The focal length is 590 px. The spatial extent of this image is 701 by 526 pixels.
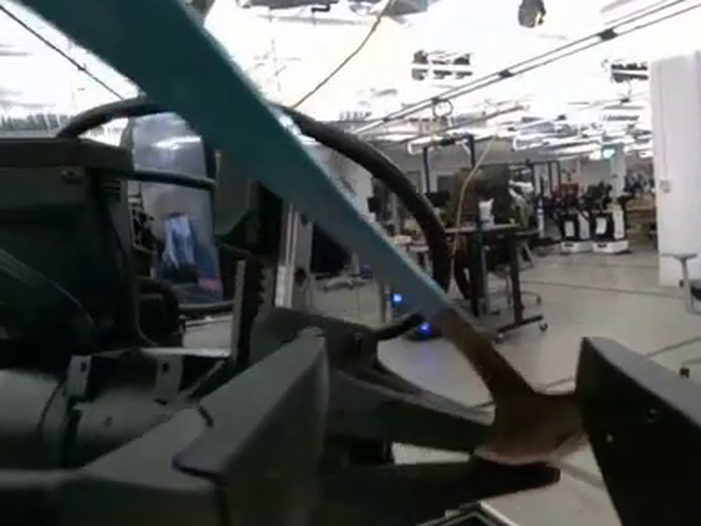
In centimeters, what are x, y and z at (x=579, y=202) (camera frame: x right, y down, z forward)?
(236.2, -62.1, 586.0)

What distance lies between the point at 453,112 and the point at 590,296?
2278mm

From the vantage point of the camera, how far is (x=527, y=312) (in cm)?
539.4

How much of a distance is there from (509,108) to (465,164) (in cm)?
67.2

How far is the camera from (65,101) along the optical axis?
487.3cm

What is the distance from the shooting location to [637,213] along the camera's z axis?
19.160ft

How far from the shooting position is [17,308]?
0.21m

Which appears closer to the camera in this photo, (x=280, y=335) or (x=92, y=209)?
(x=280, y=335)

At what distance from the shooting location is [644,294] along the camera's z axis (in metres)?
5.51

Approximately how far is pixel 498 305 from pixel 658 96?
2.30m

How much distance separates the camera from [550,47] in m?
5.19

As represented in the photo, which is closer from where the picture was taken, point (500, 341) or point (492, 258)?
point (500, 341)

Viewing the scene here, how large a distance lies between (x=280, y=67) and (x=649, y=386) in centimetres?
515.3

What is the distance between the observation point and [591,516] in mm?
2314

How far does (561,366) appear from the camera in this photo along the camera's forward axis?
404.9cm

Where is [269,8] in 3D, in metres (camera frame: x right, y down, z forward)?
(-0.545, -1.743, 4.058)

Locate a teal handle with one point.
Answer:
[276, 148]

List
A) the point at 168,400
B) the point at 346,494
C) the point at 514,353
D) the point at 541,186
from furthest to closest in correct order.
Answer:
the point at 541,186, the point at 514,353, the point at 168,400, the point at 346,494
